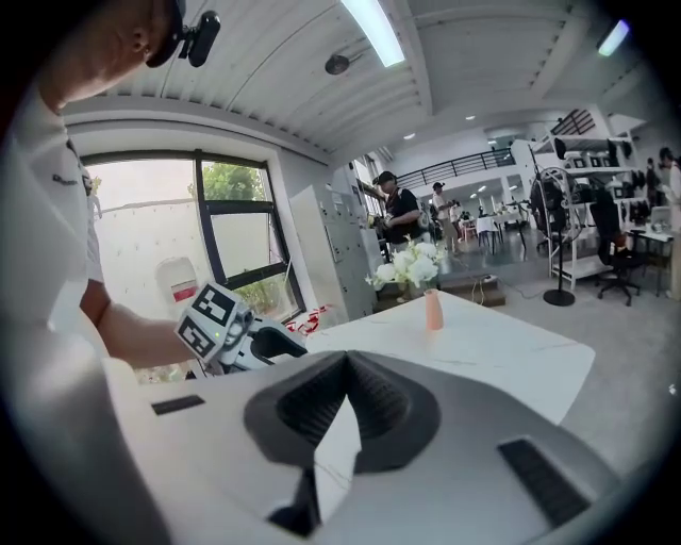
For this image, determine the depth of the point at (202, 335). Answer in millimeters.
145

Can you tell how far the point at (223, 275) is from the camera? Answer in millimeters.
1362

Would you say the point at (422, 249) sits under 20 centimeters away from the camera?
Nope.

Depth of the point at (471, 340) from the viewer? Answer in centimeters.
37.9

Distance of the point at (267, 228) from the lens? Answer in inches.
79.3

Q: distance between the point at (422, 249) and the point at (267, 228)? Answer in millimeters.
2111

